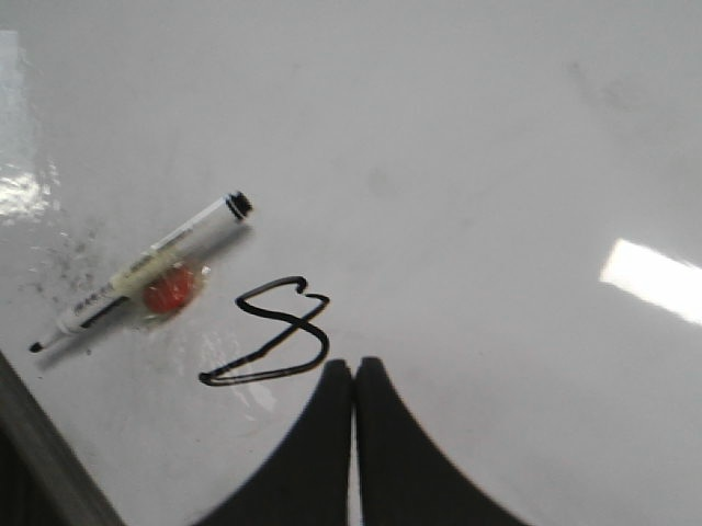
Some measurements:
Q1. Relative to the camera, is point <178, 365> nearer than point <520, 368>? (yes/no)
A1. no

Q2. How far off is point <600, 466> from whoever took this picture (inches)?
A2. 7.9

Q3. How far are point <189, 333> and point <539, 361> from each other (inches)?
A3. 6.9

